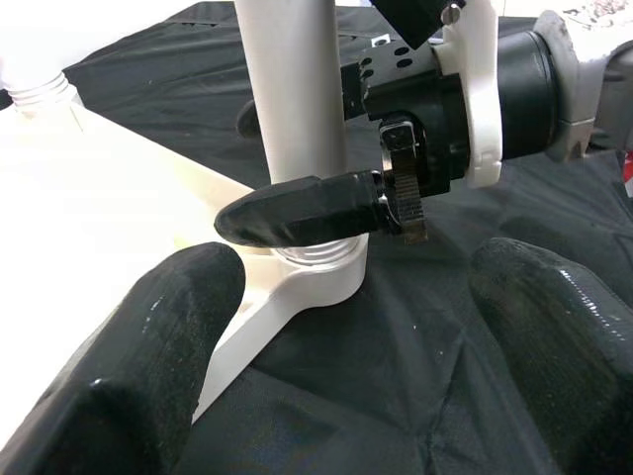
Query: Could you tell me how far apart the spot at 278,423 and the spot at 173,208 really are? (in metres)
Result: Roughly 0.165 meters in a straight line.
Query: How far does the spot at 304,135 lie from the point of view of this shot? (in metres)
Result: The camera is 0.162 meters from the spot at 304,135.
Query: How far from the camera would you say the spot at 278,423 is? (in metres)
Result: The camera is 0.197 meters from the spot at 278,423.
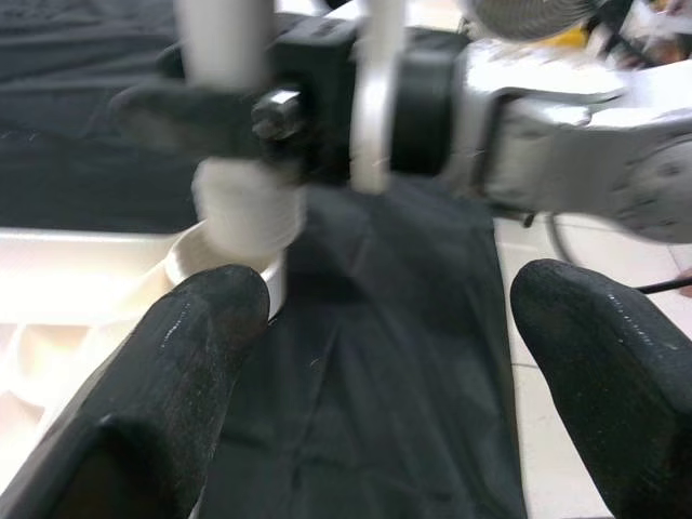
Query: Could you tell me how far apart the spot at 291,435 and the spot at 482,342 really are? (in metres)
Result: Roughly 0.110 meters in a straight line.
Query: How far does the spot at 584,434 lie from the point of view of this shot? (in metres)
Result: The camera is 0.075 meters from the spot at 584,434.
Query: How far from the camera would you say the spot at 408,87 is? (in metres)
Result: The camera is 0.134 meters from the spot at 408,87.
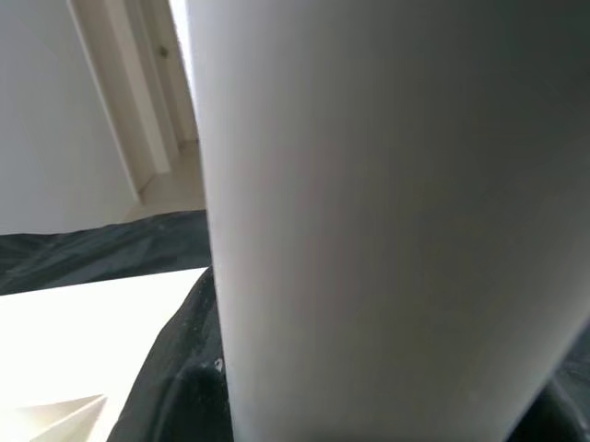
Query: Could you tell me how far apart the spot at 363,145 and the spot at 450,298 really are? (in metres)
Result: Roughly 0.025 meters in a straight line.
Query: How far does the spot at 381,186 lie from the point of view of this shot? (in metres)
Result: The camera is 0.044 meters from the spot at 381,186.
Query: How far from the camera would you say the spot at 363,145 is? (in metres)
Result: The camera is 0.042 meters from the spot at 363,145.
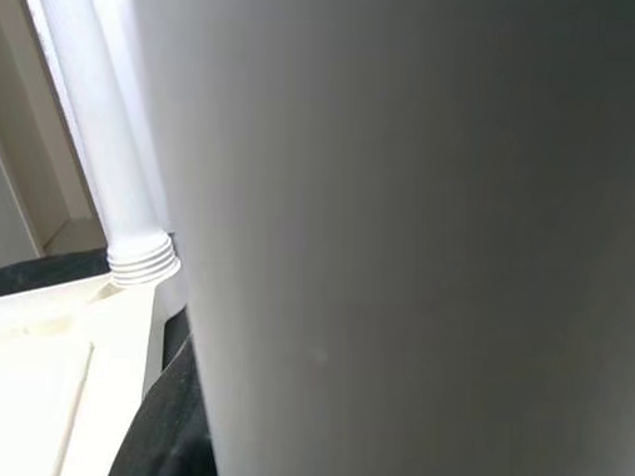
Query: Could you tell me how far apart the spot at 155,4 and the spot at 531,194 really are? (in metres)
Result: Roughly 0.039 meters in a straight line.
Query: How far does the spot at 524,149 lie from the point of view of this shot? (in metres)
Result: The camera is 0.044 meters from the spot at 524,149.
Query: How far from the camera would you say the spot at 541,333 is? (in metres)
Result: The camera is 0.052 meters from the spot at 541,333.
